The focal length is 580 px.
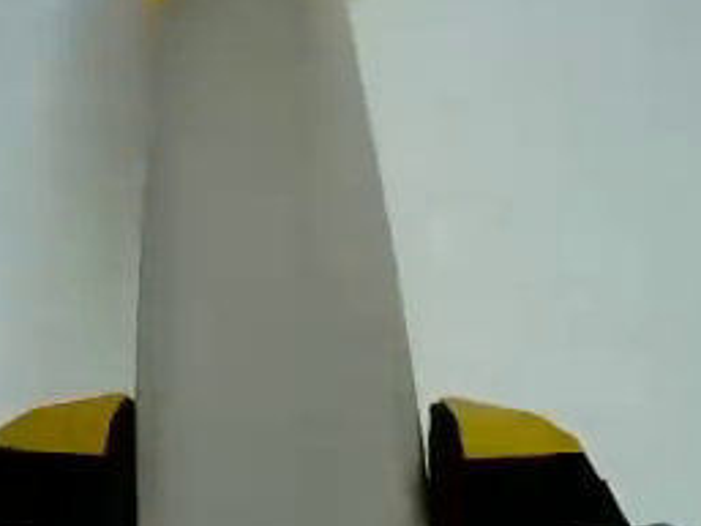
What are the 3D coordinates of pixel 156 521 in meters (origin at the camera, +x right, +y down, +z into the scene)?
(-0.031, 0.046, 0.088)

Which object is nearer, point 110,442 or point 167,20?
point 110,442

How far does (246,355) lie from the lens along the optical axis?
0.10m

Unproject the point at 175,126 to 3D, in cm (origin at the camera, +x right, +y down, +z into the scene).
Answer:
(-3.9, -3.0, 12.3)

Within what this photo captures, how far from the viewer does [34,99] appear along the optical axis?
17.3cm

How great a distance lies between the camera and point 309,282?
0.362 feet

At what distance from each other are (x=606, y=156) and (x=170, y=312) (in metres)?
0.16

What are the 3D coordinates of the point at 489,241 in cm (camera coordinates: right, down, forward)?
(4.3, -0.6, 17.5)

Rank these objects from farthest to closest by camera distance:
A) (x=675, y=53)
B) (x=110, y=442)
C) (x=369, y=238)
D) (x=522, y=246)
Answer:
(x=675, y=53)
(x=522, y=246)
(x=369, y=238)
(x=110, y=442)

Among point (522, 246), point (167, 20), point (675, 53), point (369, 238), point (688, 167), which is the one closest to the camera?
point (369, 238)

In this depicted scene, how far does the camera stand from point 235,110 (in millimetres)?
125

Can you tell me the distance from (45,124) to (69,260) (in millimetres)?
52

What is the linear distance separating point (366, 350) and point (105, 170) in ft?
0.36

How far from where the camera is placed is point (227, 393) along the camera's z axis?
0.326 feet

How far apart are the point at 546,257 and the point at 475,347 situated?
0.125 feet

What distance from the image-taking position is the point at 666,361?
0.17 meters

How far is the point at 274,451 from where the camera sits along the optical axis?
3.79 inches

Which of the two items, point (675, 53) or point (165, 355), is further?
point (675, 53)

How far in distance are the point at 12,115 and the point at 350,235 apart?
135 mm

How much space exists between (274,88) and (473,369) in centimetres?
9.5

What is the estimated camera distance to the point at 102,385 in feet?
0.48

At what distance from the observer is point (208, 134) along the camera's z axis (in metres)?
0.12

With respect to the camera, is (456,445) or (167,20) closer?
(456,445)
